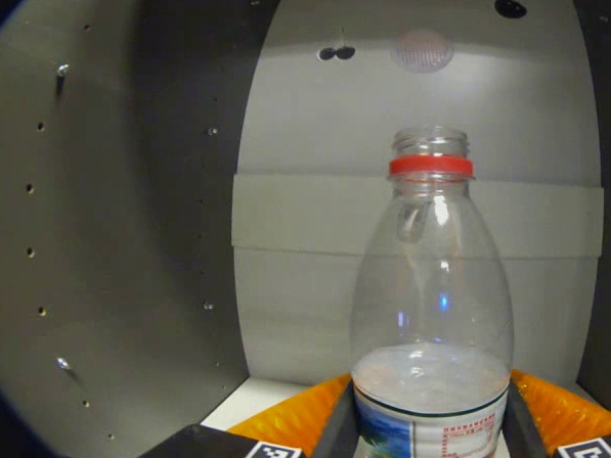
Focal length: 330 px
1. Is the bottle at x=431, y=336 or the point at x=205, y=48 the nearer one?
bottle at x=431, y=336
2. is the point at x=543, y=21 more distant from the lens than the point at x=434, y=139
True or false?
true
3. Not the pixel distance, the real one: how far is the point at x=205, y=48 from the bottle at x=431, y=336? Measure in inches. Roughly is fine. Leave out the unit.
12
